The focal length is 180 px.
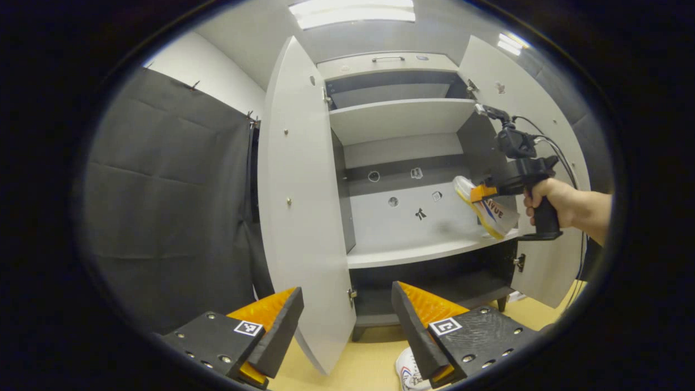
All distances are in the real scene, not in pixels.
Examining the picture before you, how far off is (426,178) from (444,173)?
8.3 centimetres

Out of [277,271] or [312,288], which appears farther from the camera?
[312,288]

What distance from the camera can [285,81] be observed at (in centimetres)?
22.3

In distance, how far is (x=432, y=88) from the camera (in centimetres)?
58.7

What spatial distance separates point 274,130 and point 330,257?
243 mm

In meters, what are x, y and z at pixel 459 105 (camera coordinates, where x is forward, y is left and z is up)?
(0.438, -0.378, 0.347)

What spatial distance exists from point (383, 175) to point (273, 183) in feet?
1.683

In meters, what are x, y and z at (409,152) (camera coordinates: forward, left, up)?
(0.636, -0.240, 0.189)

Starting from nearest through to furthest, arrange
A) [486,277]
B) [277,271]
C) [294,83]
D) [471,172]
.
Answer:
1. [277,271]
2. [294,83]
3. [486,277]
4. [471,172]

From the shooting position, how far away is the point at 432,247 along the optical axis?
1.284 feet

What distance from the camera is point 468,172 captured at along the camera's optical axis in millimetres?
573

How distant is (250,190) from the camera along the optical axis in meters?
0.866

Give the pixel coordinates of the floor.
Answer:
(364, 362)

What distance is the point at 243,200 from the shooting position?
0.839m

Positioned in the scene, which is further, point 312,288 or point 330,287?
point 330,287

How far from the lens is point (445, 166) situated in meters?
0.598

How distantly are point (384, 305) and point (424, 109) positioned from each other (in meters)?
0.719

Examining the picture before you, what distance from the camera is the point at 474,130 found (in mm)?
476
